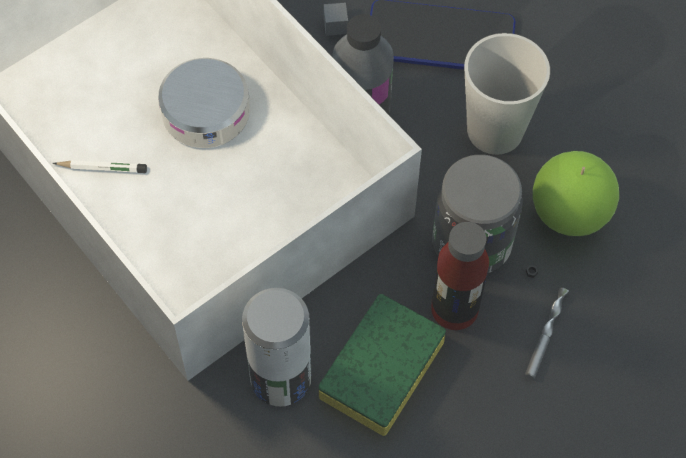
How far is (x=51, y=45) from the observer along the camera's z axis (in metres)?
1.378

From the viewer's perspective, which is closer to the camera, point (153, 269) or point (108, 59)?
point (153, 269)

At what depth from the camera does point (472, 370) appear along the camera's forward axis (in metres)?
1.222

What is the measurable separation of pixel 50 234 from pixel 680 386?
22.97 inches

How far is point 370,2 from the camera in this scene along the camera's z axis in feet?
4.622

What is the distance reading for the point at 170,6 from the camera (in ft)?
4.597

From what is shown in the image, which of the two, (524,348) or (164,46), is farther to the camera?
(164,46)

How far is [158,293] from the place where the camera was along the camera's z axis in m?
1.252

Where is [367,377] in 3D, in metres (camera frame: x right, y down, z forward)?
(0.021, 0.127, 1.189)

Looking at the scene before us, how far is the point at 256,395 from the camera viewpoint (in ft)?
3.946

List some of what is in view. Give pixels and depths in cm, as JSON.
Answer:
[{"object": "cube", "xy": [335, 18], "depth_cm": 137.2}, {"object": "bottle", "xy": [460, 277], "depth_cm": 115.1}]

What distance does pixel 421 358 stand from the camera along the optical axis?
3.928 ft

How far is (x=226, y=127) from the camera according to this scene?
1.300 meters

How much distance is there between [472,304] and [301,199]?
0.202m

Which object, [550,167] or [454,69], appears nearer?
[550,167]

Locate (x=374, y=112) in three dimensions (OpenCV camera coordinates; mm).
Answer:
(27, -101, 1214)

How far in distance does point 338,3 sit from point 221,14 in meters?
0.117

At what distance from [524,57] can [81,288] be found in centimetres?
45.4
